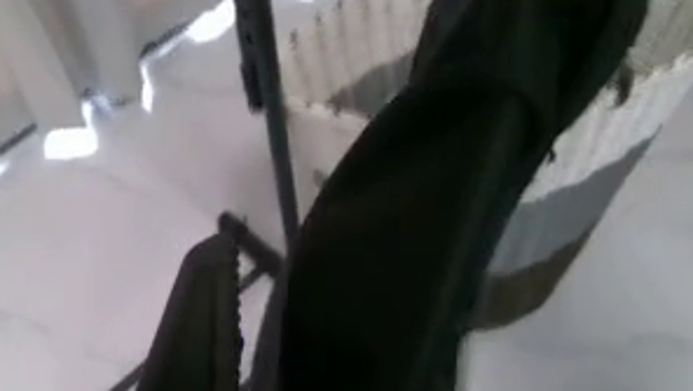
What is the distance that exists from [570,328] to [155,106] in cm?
87.3

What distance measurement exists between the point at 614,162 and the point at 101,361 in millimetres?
801

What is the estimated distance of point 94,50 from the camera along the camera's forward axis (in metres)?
1.440

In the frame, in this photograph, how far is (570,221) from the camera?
1.053 metres

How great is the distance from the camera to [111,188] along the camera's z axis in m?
1.405

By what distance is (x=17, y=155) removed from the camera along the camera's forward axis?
1442 millimetres

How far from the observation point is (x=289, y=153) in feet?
3.218

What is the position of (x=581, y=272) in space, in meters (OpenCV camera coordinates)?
(0.365, 0.128, 1.287)

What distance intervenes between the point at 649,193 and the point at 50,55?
106.4 centimetres

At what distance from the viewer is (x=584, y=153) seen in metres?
0.941

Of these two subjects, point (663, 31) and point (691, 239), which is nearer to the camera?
point (663, 31)

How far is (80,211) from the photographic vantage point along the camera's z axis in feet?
4.496

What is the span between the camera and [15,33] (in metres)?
1.307

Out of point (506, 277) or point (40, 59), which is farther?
point (40, 59)

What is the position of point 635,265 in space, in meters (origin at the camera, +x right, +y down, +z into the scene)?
(0.448, 0.117, 1.295)

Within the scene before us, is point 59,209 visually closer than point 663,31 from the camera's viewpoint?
No

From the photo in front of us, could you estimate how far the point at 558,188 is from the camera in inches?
38.22

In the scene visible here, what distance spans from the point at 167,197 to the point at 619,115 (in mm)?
796

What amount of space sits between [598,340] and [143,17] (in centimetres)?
104.1

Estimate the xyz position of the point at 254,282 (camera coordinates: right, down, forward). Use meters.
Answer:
(-0.156, 0.146, 1.261)

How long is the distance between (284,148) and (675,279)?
687mm
